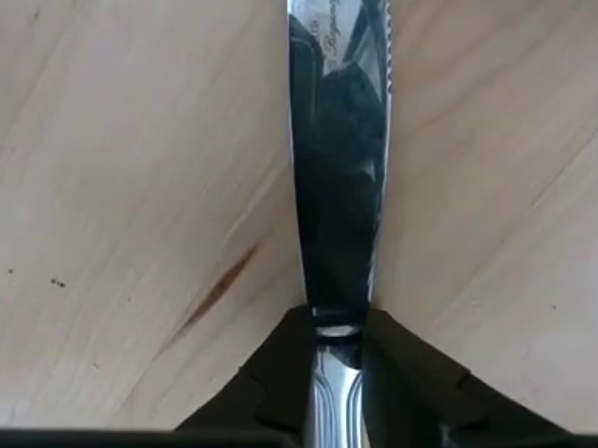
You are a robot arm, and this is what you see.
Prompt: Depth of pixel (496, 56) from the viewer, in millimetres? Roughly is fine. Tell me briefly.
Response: Roughly 89 mm from the viewpoint.

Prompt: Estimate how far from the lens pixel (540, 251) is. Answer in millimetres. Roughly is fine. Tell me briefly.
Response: Depth: 98 mm.

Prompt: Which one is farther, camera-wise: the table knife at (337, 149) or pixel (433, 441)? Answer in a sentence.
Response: The farther one is the table knife at (337, 149).

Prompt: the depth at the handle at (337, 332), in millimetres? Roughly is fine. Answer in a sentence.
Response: That's 96 mm.

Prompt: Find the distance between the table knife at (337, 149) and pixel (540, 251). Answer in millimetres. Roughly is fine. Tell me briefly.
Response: Around 45 mm, point to point.

